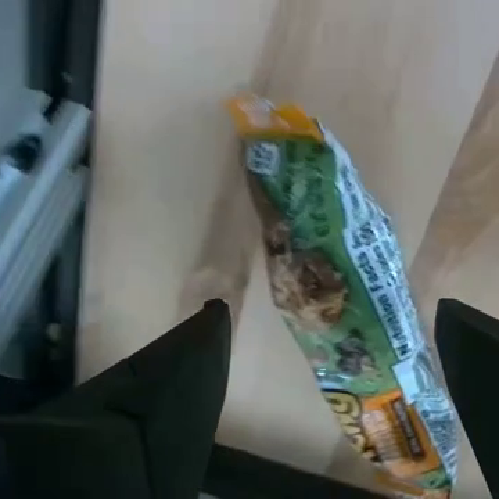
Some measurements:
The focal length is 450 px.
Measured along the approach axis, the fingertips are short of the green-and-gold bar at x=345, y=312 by 0.6 cm.
